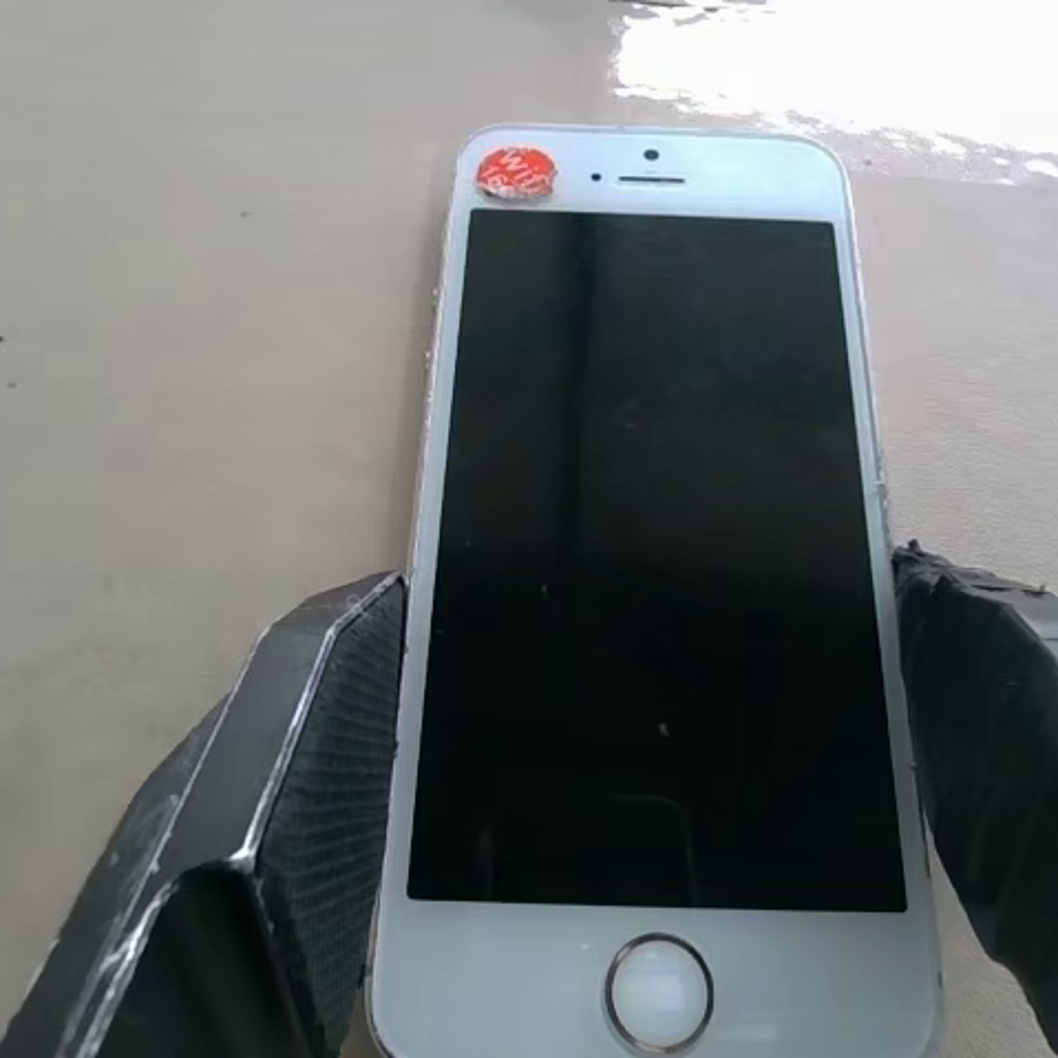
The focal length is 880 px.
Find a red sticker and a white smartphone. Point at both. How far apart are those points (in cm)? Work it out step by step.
Red sticker: at (513, 168), depth ≈ 12.8 cm
White smartphone: at (652, 597), depth ≈ 10.2 cm
Gap across the image ≈ 6.4 cm
Depth gap = 12.8 − 10.2 = 2.6 cm
Straight-line distance = √(gap across the image² + depth gap²) = √(6.4² + 2.6²) = 6.9 cm
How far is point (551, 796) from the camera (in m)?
0.093
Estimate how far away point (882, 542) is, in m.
0.105
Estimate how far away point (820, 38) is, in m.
0.166
